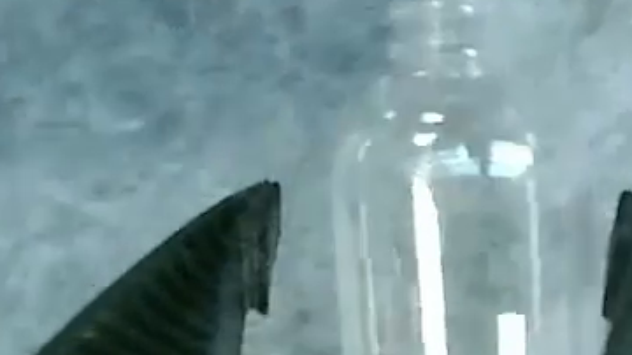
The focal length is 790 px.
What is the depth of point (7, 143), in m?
0.136
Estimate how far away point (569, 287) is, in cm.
15.5
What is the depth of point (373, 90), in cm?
14.3
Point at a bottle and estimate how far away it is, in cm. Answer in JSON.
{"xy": [462, 280], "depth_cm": 15.2}
